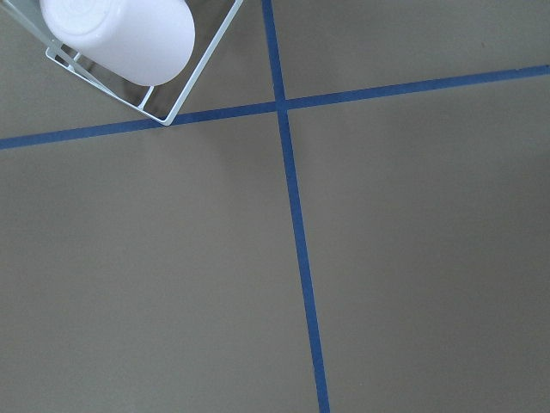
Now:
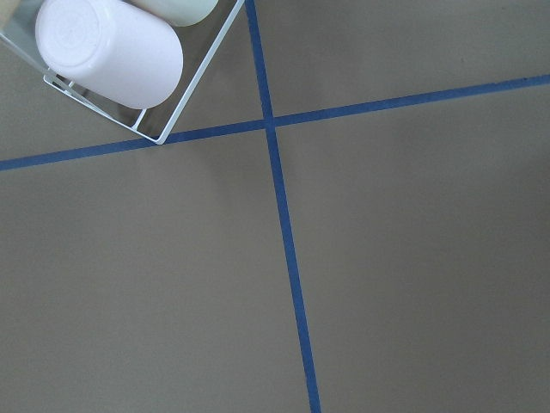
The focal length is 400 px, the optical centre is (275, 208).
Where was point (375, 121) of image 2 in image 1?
[391, 106]
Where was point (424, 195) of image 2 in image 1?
[440, 184]
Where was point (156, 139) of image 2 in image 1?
[163, 120]
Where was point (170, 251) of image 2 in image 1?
[176, 237]
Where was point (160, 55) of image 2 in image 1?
[172, 28]
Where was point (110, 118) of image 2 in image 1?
[115, 96]
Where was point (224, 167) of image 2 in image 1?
[234, 150]
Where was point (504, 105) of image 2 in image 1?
[526, 92]
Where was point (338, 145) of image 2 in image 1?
[352, 131]
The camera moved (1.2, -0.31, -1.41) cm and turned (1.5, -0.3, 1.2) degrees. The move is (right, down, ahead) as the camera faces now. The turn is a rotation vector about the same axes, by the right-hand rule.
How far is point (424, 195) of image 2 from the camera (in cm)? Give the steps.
Match in image 1: (440, 184)
Lens distortion: small
Corrected for the turn = (440, 184) rotated by (-1.5, 0.3, -1.2) degrees = (442, 191)
Shift in x = 442 - 424 = 18 px
Pixels from centre = 442 - 275 = 167 px
Depth = (focal length · move right - pixels from centre · move ahead) / shift = (400 · 1.2 - 167 · (-1.41)) / 18 = (480 - (-235.47)) / 18 = 715.47 / 18 = 39.7 cm
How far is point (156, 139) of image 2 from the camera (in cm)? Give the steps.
Match in image 1: (163, 120)
Lens distortion: small
Corrected for the turn = (163, 120) rotated by (-1.5, 0.3, -1.2) degrees = (164, 133)
Shift in x = 164 - 156 = 8 px, too small to triangulate
Estimated depth ≈ 39.5 cm
